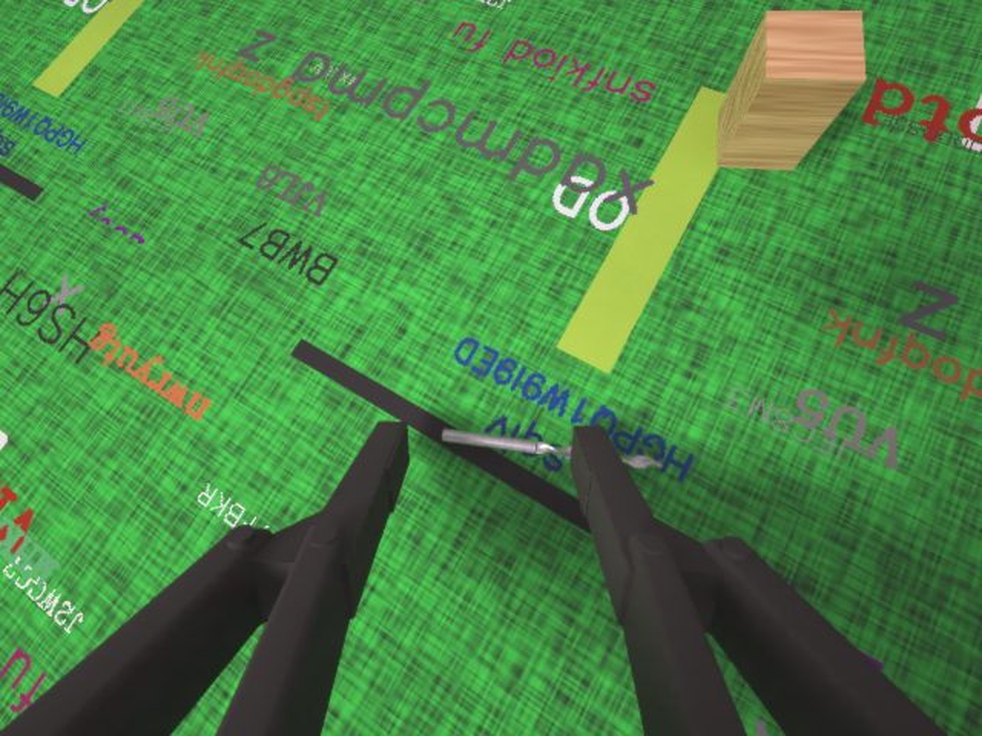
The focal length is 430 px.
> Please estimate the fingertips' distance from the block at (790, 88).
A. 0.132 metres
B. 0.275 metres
A
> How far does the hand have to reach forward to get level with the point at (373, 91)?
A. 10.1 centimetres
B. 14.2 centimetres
A
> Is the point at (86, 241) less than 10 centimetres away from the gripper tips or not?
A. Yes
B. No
B
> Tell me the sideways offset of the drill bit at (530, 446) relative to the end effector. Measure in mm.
12 millimetres to the right.
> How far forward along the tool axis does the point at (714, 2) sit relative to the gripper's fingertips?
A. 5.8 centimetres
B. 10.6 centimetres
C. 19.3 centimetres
B
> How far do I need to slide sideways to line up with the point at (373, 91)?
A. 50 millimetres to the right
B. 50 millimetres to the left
B
